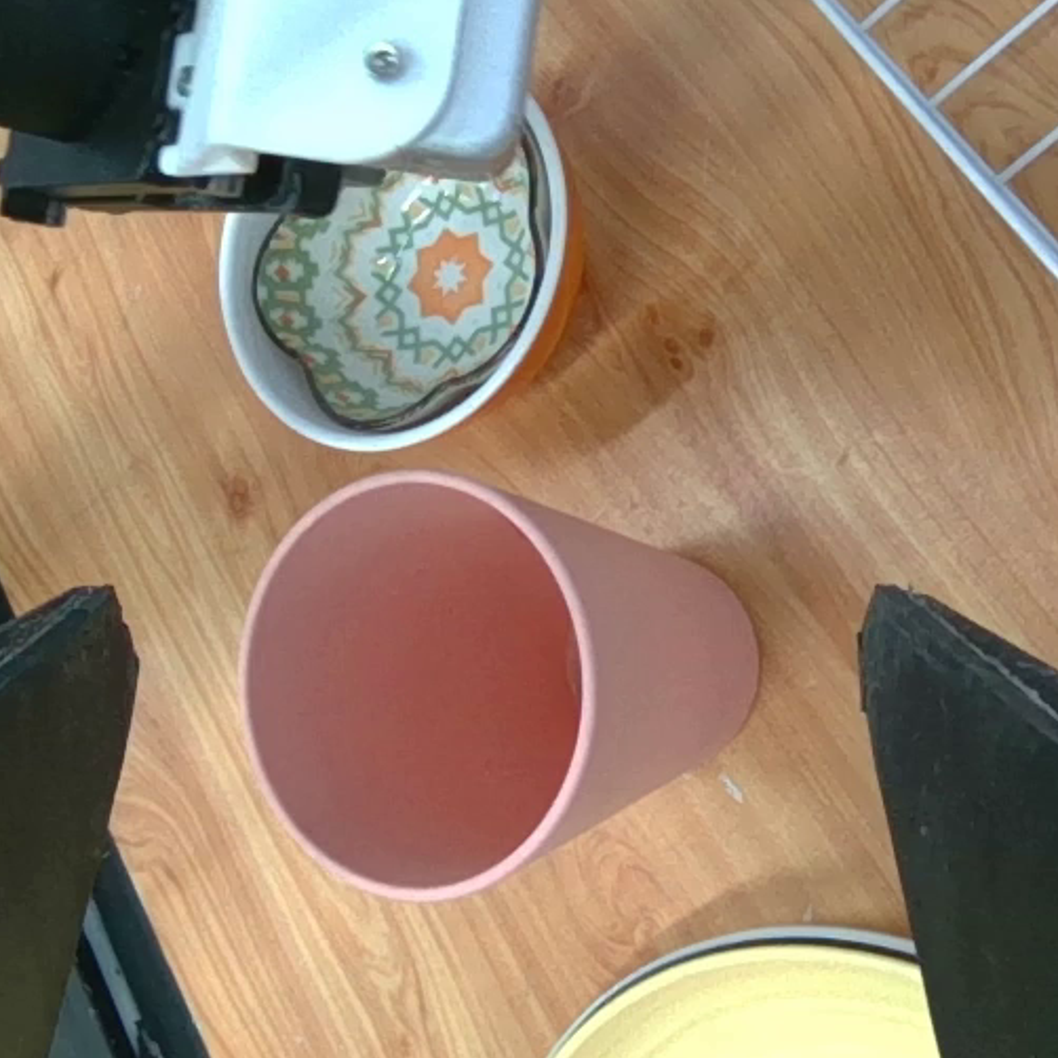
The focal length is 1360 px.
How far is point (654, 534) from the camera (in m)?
0.392
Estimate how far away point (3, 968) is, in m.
0.113
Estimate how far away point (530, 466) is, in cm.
41.5
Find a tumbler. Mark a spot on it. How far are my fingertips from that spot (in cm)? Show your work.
Where the fingertips would meet: pixel (491, 620), depth ≈ 14.9 cm
Tumbler: pixel (433, 673), depth ≈ 34.2 cm
Forward = object depth - fingertip depth = 34.2 - 14.9 = 19.3 cm
Right of the fingertips ≈ -1.5 cm
Down from the fingertips ≈ 3.6 cm
Total distance = sqrt(forward^2 + right^2 + down^2) = sqrt(19.3^2 + (-1.5)^2 + 3.6^2) = 19.7 cm
